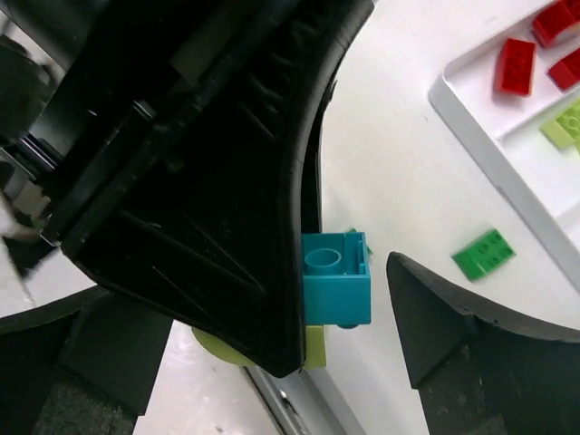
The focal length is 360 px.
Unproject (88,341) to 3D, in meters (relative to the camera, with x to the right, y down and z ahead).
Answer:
(-0.050, 0.030, 0.083)

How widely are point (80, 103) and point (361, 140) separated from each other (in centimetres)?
33.7

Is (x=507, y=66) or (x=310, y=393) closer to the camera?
(x=310, y=393)

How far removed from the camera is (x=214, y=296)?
0.101m

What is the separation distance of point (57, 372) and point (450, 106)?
39.3 centimetres

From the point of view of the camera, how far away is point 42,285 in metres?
0.362

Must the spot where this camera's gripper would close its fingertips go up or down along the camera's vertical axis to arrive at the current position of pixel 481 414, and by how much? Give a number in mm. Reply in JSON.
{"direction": "down", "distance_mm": 23}

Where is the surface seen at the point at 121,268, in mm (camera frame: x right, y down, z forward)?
(-46, 14, 93)

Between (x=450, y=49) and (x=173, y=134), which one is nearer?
(x=173, y=134)

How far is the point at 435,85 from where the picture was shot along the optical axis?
38.0cm

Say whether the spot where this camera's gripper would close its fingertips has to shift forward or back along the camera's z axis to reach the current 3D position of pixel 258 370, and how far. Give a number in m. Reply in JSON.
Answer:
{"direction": "forward", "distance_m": 0.204}

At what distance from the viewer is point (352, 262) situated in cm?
12.4

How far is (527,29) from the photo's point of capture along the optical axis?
39.7cm

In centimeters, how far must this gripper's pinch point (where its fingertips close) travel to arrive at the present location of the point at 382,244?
23.7

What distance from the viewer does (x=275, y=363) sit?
111 millimetres

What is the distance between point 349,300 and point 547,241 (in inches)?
13.24

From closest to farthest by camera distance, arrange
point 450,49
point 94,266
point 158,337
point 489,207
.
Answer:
point 94,266, point 158,337, point 489,207, point 450,49

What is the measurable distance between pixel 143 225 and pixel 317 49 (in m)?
0.058

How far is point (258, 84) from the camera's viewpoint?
0.072 metres

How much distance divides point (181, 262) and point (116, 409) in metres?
0.045

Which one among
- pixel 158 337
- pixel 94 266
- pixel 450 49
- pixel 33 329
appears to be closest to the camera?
pixel 33 329

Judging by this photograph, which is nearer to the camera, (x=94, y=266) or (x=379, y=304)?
(x=94, y=266)

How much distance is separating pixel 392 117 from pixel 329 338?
245 millimetres

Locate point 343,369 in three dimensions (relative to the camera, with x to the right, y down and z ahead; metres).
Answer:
(0.044, 0.150, 0.344)

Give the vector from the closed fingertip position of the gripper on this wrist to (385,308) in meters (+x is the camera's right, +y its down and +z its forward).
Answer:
(0.093, 0.074, 0.205)

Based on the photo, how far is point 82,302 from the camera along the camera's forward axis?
9.0cm

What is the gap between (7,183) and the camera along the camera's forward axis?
1.236ft
